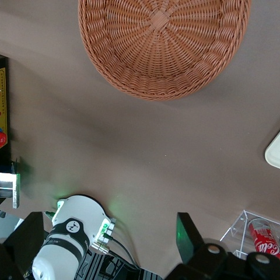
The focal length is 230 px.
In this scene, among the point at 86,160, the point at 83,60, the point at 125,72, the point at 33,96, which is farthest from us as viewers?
the point at 86,160

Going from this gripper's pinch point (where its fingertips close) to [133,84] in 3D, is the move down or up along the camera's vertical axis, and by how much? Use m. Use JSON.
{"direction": "up", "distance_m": 0.168}

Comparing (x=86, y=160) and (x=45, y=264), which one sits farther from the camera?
(x=86, y=160)

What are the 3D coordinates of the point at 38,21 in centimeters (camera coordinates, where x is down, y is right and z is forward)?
(-26.1, -22.4, 48.7)

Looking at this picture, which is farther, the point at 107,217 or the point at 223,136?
the point at 107,217

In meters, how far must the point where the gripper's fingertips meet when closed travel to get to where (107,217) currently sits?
0.599

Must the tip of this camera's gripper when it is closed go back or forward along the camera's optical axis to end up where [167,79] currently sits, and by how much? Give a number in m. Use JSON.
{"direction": "forward", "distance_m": 0.314}

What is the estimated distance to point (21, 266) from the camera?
0.375 feet

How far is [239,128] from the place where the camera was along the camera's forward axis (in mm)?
514

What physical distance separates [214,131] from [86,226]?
0.434m

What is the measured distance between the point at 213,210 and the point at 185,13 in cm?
49.7

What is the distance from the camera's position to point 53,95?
0.566m

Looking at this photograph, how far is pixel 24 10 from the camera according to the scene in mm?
481

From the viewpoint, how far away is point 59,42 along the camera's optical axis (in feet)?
1.642

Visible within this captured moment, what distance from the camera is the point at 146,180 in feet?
2.085

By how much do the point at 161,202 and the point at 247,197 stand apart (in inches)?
8.94

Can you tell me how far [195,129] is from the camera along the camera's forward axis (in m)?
0.535

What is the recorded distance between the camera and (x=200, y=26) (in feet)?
1.390

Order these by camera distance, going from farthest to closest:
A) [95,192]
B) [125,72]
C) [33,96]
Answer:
[95,192] > [33,96] > [125,72]

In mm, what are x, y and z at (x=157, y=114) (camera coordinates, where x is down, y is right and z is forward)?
(-61, 41, 535)

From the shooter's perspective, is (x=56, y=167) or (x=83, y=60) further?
(x=56, y=167)

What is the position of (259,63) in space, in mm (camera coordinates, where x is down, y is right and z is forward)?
(-146, 230, 446)

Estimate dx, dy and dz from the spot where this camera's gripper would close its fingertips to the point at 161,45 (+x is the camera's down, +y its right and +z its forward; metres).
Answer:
(-0.241, 0.063, 0.287)

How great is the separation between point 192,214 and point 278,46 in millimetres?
466

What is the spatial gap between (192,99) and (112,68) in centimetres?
18.6

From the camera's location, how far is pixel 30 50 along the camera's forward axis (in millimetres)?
521

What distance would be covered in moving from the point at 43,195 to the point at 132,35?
1.943ft
